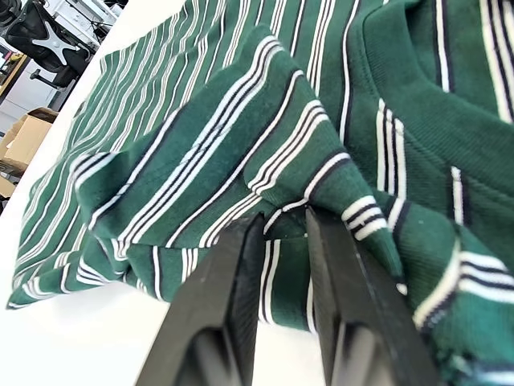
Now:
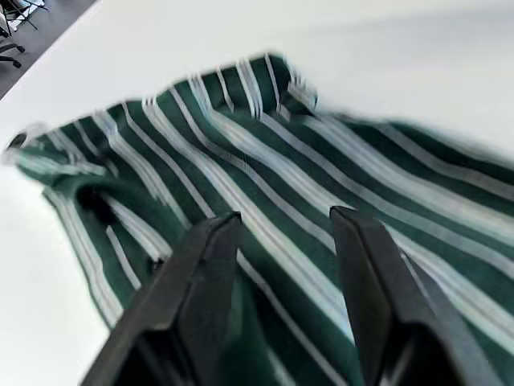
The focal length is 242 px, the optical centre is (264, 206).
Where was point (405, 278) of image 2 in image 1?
on the gripper
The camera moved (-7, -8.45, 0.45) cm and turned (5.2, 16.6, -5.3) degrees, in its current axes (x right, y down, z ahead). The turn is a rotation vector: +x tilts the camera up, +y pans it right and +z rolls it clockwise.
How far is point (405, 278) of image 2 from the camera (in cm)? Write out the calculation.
Match in image 1: it moves with the camera, so can't triangulate
Depth ~ 5.7 cm
